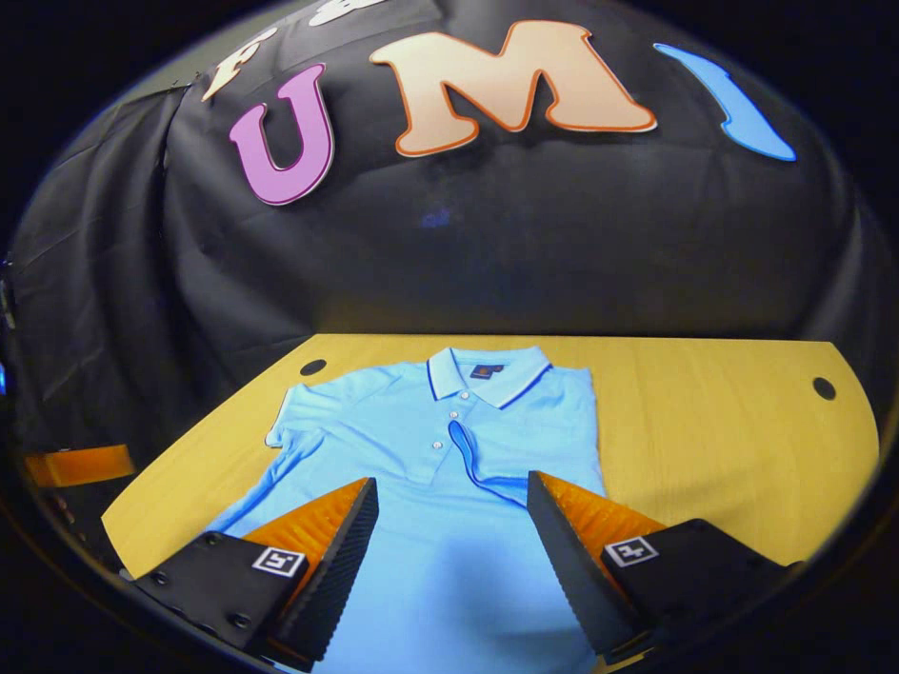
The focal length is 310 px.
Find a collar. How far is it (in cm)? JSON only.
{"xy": [523, 363], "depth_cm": 38.5}
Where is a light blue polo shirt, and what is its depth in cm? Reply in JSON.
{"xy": [447, 425], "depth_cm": 31.4}
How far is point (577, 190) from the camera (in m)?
0.314
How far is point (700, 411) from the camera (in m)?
0.229
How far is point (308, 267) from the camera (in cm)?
50.6
